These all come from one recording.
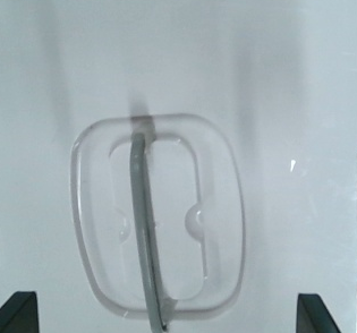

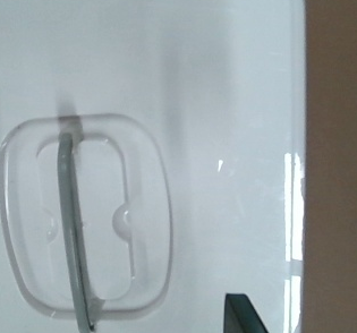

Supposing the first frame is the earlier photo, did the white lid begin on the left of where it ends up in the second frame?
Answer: No
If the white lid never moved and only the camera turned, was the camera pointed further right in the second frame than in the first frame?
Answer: Yes
